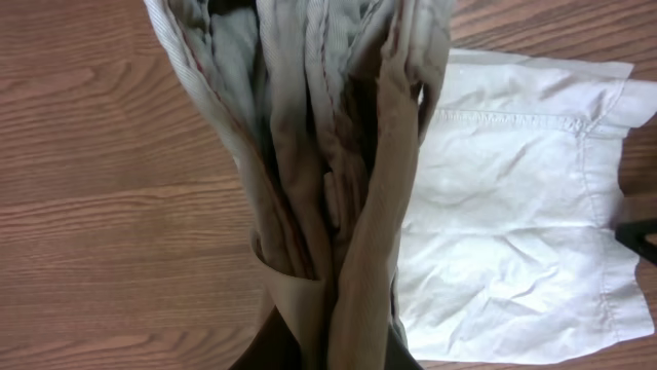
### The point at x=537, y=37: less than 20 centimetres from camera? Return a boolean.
False

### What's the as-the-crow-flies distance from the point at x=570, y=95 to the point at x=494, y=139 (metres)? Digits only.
0.074

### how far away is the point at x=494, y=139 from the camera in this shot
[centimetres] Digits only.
30.3

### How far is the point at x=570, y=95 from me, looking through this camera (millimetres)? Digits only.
292

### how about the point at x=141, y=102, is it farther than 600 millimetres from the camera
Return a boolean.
False

